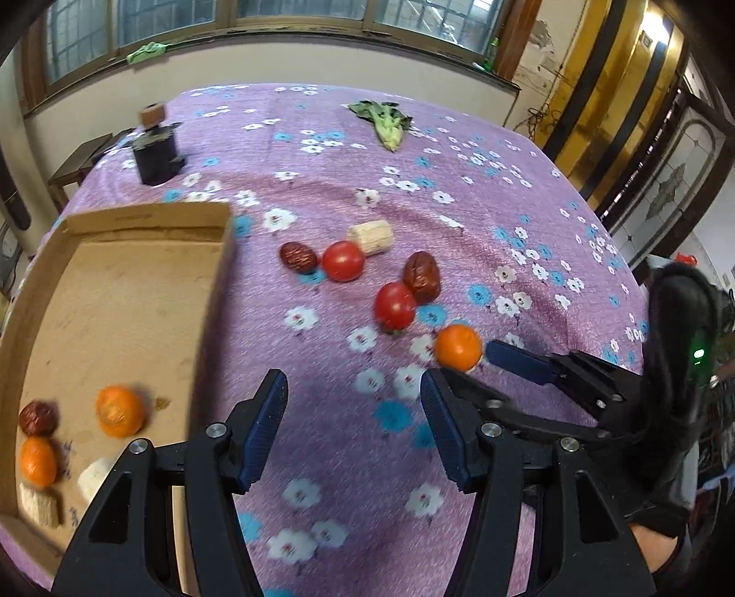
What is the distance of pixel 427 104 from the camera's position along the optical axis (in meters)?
0.530

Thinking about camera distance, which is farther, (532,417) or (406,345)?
(406,345)

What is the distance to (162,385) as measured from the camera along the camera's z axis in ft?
0.474

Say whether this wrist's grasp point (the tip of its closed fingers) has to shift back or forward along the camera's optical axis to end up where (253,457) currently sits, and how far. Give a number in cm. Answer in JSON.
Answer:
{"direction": "back", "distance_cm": 6.0}

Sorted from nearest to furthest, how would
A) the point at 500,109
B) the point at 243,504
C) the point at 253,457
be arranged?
the point at 253,457 → the point at 243,504 → the point at 500,109

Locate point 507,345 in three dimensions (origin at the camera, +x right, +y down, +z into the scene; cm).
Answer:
(10.8, 3.0, 17.6)

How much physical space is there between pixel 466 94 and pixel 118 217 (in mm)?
1429

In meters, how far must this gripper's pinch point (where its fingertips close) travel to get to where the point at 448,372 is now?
0.062

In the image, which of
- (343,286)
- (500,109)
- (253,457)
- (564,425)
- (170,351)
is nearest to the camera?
(253,457)

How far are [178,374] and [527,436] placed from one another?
0.197 m

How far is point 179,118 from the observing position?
1.139 feet

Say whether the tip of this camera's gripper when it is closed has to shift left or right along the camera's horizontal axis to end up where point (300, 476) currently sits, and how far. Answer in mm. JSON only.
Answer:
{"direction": "left", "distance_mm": 30}

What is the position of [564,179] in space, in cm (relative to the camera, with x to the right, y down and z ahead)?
(49.3, -28.4, 48.0)

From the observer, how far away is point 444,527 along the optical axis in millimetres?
127

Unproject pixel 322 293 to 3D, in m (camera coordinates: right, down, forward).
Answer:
(-0.023, -0.006, 0.206)

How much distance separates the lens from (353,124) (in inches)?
15.26

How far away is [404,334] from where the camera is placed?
0.653ft

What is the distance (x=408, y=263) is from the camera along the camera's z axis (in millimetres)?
210

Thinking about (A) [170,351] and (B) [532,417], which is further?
(A) [170,351]

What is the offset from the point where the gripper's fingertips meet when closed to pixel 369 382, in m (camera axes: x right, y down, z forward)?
(0.010, 0.017, 0.045)

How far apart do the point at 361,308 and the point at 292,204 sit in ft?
0.405

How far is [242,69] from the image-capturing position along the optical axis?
832 millimetres

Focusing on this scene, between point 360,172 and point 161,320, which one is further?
point 360,172

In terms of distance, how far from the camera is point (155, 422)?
130 mm

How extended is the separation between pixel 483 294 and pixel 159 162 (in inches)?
14.30

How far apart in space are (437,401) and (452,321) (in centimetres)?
12.5

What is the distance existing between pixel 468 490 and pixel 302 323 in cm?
15.0
